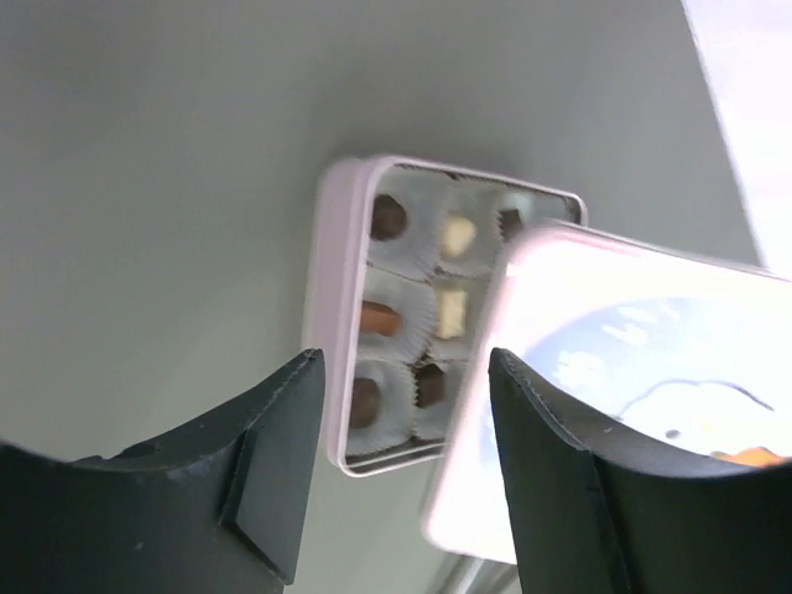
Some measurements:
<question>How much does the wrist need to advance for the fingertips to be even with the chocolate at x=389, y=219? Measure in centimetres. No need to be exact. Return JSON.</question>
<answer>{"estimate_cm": 16}</answer>
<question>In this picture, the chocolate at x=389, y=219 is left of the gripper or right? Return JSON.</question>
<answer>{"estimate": "left"}</answer>
